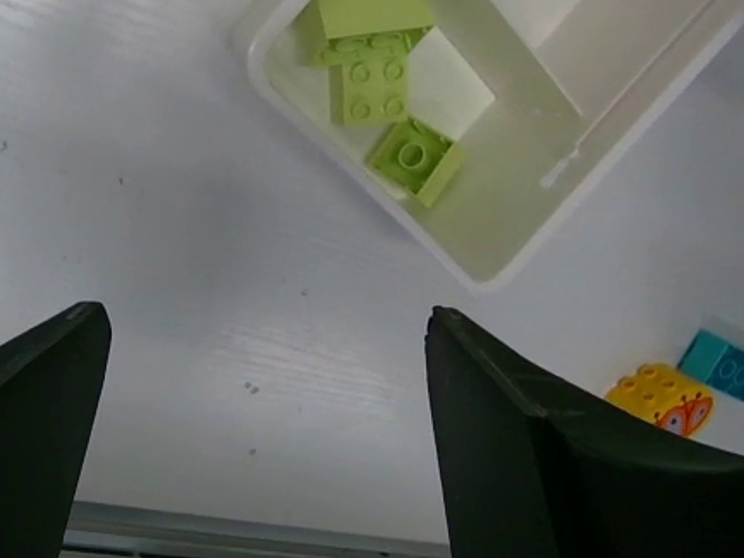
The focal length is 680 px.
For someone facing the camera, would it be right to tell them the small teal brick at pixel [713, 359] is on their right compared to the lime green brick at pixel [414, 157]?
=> No.
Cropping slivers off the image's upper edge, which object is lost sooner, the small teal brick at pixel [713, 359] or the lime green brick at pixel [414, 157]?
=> The lime green brick.
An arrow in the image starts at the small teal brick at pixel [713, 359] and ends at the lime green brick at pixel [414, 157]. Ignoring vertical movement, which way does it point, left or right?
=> Left.
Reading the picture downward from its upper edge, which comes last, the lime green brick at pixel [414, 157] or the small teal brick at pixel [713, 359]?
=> The small teal brick.
